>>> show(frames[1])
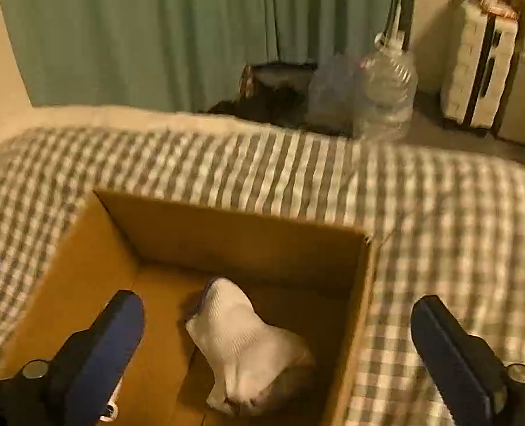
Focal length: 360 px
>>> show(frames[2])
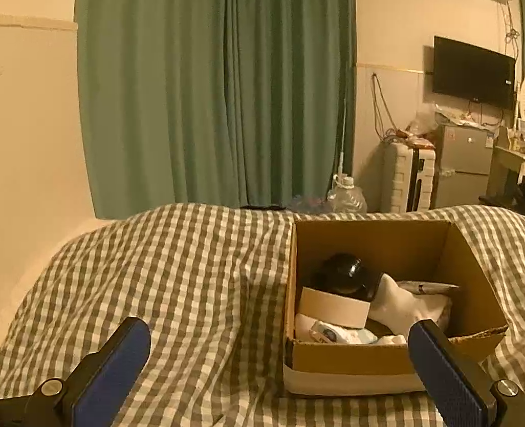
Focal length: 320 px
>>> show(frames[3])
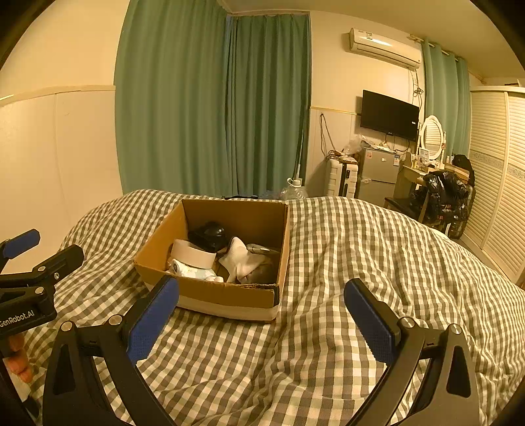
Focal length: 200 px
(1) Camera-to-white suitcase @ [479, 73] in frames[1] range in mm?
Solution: The white suitcase @ [479, 73] in frames[1] sits 1387 mm from the camera.
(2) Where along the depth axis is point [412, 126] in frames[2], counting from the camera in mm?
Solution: Relative to the camera, point [412, 126] in frames[2] sits at a depth of 1997 mm.
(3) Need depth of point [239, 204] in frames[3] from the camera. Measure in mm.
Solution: Point [239, 204] in frames[3] appears at a camera distance of 390 mm.
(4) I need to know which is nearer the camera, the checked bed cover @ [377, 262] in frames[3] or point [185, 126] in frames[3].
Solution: The nearer to the camera, of the checked bed cover @ [377, 262] in frames[3] and point [185, 126] in frames[3], is the checked bed cover @ [377, 262] in frames[3].
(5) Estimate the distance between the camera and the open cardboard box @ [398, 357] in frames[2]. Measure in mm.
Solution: The distance from the camera to the open cardboard box @ [398, 357] in frames[2] is 214 mm.
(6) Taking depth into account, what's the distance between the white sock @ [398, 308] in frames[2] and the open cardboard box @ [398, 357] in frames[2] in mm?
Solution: distance from the white sock @ [398, 308] in frames[2] to the open cardboard box @ [398, 357] in frames[2] is roughly 98 mm
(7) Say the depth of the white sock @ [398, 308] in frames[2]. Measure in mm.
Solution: The z-distance from the camera to the white sock @ [398, 308] in frames[2] is 303 mm.
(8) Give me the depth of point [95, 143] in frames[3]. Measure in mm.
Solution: Along the camera's viewing axis, point [95, 143] in frames[3] is 577 mm out.
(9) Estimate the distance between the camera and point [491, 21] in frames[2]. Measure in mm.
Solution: The camera sees point [491, 21] in frames[2] at a depth of 1473 mm.
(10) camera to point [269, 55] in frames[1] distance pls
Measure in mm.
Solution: Point [269, 55] in frames[1] sits 2094 mm from the camera.
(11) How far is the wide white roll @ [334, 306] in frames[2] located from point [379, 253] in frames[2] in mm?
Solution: Taking depth into account, the wide white roll @ [334, 306] in frames[2] and point [379, 253] in frames[2] are 112 mm apart.
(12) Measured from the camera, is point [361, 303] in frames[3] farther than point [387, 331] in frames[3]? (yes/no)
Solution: yes
